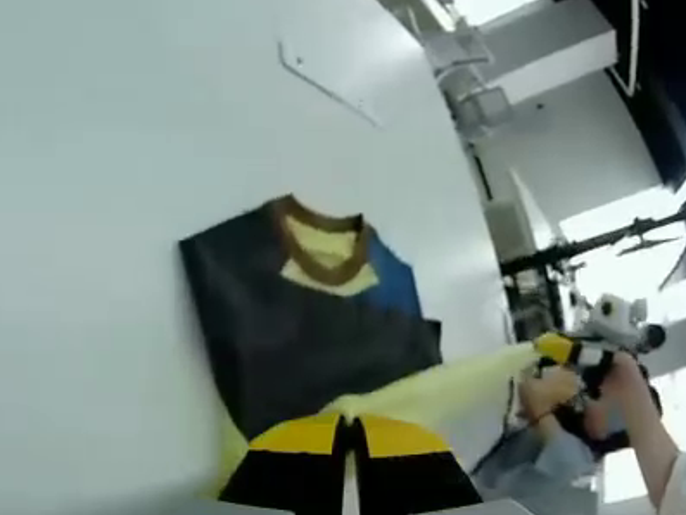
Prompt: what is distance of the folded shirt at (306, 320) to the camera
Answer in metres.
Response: 0.292 m.

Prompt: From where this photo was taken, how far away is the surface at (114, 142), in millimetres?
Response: Approximately 207 mm.

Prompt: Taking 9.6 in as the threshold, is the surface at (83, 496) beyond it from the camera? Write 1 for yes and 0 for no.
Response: 0

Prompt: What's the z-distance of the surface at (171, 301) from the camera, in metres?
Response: Estimated at 0.215 m.

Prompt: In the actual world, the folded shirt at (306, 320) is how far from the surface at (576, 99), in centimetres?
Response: I'd say 564.1 cm.

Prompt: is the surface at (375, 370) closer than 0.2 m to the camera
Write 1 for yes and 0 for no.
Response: 0

